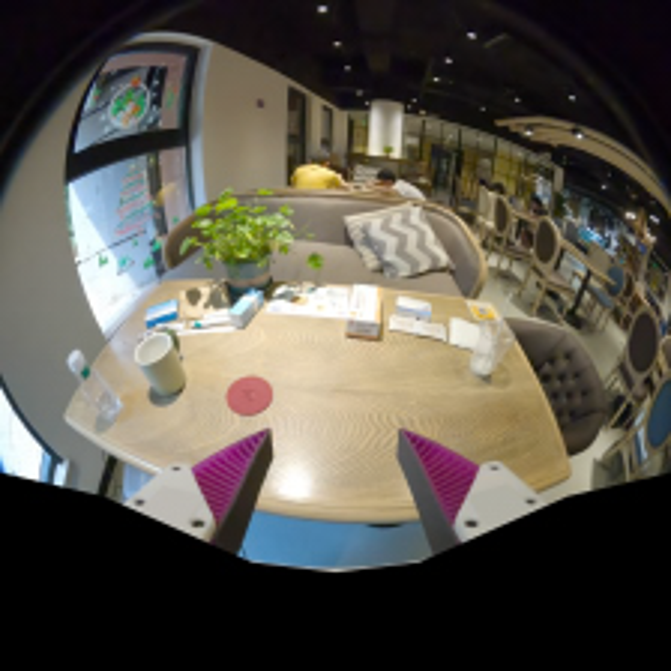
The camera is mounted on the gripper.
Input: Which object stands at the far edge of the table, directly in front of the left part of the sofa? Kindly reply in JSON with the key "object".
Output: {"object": "potted plant"}
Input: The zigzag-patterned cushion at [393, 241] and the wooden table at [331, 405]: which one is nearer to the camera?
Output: the wooden table
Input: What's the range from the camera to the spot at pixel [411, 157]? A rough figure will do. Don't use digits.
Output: one hundred eighty-three inches
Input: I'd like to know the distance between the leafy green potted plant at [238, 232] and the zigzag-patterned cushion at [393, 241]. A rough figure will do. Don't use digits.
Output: thirty-seven inches
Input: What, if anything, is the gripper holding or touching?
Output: Nothing
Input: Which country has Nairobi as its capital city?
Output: Kenya
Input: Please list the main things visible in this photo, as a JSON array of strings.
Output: ["wooden table", "potted plant", "mug", "red round coaster", "clear bottle", "clear glass", "boxes", "sofa", "patterned cushion", "chairs", "window", "ceiling lights", "people", "gripper fingers"]
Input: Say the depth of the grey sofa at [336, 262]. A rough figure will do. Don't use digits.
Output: fifty-four inches
